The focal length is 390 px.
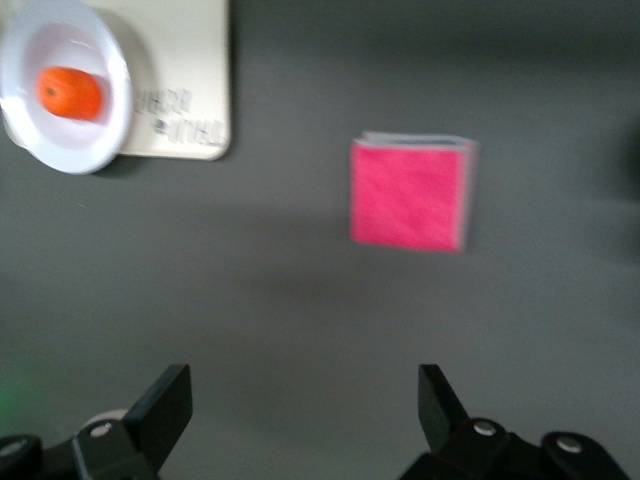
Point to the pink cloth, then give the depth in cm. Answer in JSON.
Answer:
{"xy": [411, 194], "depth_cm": 41.7}

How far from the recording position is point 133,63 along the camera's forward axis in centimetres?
50.8

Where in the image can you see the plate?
[61,120]

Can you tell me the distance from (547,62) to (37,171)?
27.91 inches

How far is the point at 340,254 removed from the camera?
47.7 centimetres

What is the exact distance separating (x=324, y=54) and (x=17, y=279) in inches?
25.47

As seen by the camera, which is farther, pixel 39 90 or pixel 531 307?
pixel 39 90

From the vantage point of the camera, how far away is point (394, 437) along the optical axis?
51.0cm

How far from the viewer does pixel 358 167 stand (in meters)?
0.428

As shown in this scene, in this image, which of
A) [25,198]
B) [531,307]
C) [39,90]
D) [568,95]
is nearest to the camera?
[568,95]

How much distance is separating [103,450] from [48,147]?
598 millimetres

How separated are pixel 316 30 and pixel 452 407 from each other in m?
0.425

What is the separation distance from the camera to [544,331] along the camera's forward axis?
1.389 feet

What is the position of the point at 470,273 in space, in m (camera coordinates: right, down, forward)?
(0.166, 0.036, 0.434)

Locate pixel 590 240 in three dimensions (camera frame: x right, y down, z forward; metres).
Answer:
(0.272, -0.001, 0.390)

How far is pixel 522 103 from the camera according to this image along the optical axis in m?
0.383

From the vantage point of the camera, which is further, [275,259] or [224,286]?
[224,286]

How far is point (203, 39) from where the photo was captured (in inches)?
18.46

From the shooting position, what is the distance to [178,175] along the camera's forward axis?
523mm

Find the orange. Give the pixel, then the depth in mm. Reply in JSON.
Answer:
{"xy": [69, 92], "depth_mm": 488}
